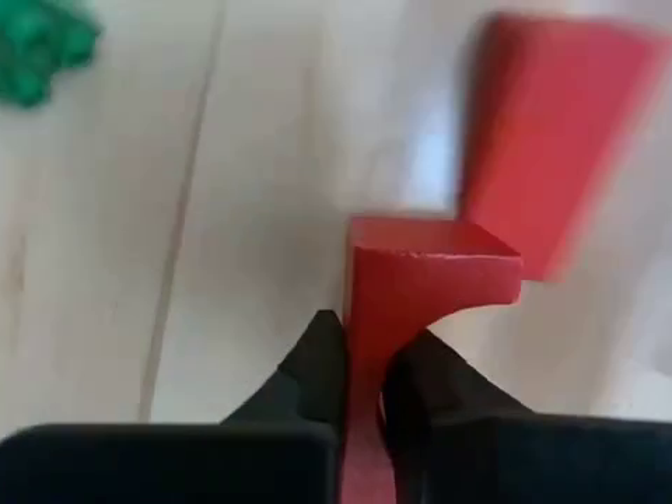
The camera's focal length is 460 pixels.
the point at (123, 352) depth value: 12.8 cm
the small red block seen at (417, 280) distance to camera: 8.2 cm
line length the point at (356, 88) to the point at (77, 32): 6.8 cm
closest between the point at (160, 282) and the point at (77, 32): The point at (77, 32)
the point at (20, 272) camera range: 12.3 cm
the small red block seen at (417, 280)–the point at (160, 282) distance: 7.7 cm
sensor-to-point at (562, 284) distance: 12.7 cm
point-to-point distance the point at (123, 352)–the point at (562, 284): 12.5 cm
